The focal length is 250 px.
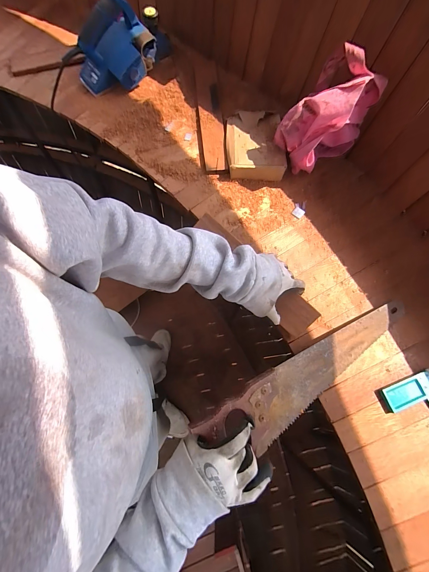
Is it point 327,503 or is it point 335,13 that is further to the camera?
point 327,503

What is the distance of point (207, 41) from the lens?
97.0 centimetres

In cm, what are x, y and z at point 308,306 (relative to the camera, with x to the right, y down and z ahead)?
(17.1, 3.7, 44.9)

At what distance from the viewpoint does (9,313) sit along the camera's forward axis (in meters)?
0.180

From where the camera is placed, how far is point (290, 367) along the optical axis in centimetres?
42.1

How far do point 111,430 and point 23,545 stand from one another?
0.357 ft

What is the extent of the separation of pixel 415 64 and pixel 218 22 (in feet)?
2.454

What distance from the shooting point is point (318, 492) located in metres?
1.076

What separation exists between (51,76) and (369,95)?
31.90 inches

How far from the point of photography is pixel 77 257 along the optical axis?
0.755ft

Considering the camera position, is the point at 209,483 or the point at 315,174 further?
the point at 315,174

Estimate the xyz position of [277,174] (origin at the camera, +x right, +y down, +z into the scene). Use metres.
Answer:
(0.147, -0.259, 0.575)

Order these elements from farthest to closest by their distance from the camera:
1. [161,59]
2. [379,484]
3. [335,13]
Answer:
[161,59], [335,13], [379,484]

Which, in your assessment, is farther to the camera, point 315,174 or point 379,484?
point 315,174

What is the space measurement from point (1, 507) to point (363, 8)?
858mm

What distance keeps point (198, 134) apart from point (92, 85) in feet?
1.049

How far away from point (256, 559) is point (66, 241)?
1494 millimetres

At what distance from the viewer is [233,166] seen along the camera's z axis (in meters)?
0.558

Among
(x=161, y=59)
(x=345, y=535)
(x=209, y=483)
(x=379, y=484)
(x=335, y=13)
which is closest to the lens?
(x=209, y=483)

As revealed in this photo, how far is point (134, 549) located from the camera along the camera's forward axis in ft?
0.933

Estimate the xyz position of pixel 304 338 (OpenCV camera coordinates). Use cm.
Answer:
(17.2, 9.9, 47.3)

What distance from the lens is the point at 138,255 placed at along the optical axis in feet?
1.071

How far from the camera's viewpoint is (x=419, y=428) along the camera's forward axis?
43.0cm
